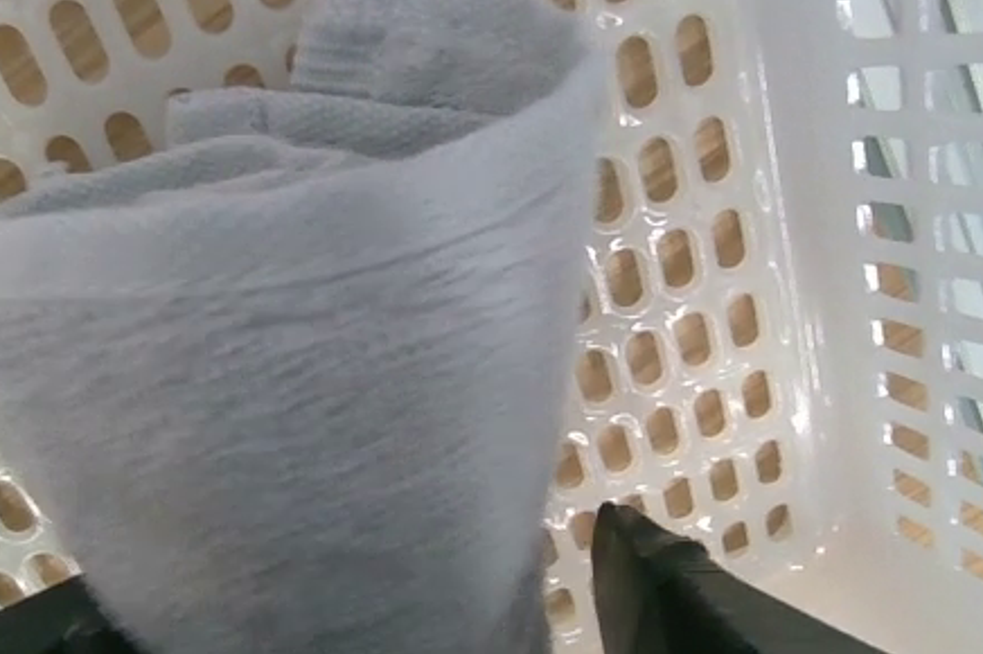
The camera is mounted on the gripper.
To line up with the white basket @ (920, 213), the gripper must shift right.
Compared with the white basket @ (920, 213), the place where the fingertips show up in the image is lower.
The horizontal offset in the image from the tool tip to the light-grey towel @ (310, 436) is 8 millimeters left.
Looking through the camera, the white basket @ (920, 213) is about 136 millimeters away.
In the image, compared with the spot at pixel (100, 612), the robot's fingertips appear higher.
